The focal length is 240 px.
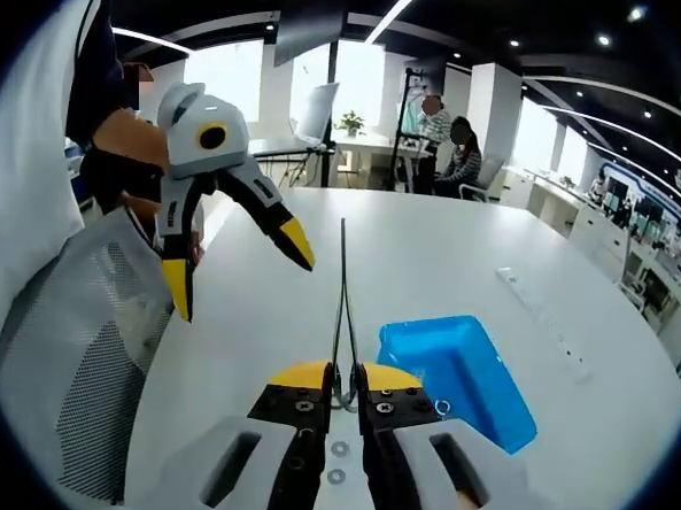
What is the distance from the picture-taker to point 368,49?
3.08 meters

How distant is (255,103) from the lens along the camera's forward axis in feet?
11.62

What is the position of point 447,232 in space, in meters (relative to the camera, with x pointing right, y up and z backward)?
(0.264, 0.055, -0.558)

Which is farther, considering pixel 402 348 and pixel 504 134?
pixel 504 134

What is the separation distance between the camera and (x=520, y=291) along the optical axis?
14.67 inches

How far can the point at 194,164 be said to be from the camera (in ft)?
0.57

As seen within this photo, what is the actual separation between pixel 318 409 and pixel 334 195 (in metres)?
0.67

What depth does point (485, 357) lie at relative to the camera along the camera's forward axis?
0.704 feet

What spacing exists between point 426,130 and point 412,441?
2057 mm

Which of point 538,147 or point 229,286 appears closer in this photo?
point 229,286

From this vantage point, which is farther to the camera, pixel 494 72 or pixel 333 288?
pixel 494 72

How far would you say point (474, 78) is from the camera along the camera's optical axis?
3.00 metres

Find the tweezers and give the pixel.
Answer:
(343,295)

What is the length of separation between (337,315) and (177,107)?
11.56 inches

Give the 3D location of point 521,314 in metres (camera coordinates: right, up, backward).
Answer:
(0.309, -0.102, -0.321)

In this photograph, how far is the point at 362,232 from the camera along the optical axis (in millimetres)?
517

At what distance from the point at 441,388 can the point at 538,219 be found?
1.00 m

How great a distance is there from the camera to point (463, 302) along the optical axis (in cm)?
34.5
